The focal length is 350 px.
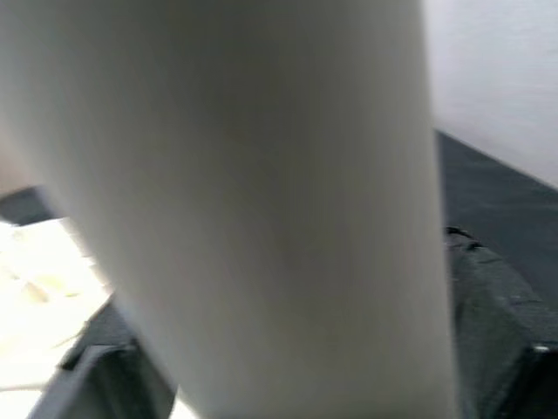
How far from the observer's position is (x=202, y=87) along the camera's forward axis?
34 millimetres

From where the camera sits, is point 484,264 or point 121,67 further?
point 484,264

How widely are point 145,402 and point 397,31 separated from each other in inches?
2.65

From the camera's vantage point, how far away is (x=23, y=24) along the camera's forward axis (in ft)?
0.109

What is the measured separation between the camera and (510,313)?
0.181 ft

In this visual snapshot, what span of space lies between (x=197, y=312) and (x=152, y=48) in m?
0.032

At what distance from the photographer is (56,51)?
3.4 cm

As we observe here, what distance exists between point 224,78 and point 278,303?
28 mm

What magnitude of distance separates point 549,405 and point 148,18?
0.282 ft

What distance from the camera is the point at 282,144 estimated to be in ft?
0.119

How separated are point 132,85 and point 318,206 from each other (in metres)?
0.023

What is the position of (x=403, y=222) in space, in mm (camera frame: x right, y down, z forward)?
(16, 2, 45)

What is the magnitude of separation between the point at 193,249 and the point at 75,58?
0.076ft

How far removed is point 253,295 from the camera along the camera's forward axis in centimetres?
4.4

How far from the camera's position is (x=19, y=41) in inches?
1.34

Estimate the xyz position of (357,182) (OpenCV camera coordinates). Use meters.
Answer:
(0.009, -0.003, 0.040)

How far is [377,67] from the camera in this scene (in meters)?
0.037

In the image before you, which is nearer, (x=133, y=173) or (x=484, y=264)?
(x=133, y=173)

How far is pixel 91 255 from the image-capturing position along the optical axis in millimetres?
51

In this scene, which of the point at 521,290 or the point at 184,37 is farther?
the point at 521,290

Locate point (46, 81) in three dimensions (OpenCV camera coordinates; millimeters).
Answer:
(-24, -13, 35)
